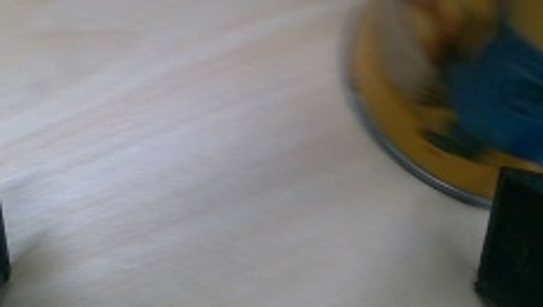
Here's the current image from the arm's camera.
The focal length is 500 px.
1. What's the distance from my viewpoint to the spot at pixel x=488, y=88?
Roughly 8.6 cm.
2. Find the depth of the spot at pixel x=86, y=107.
Roughly 10.9 cm.
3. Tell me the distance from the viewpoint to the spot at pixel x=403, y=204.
Roughly 11.0 cm.
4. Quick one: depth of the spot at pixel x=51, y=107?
Roughly 10.8 cm.
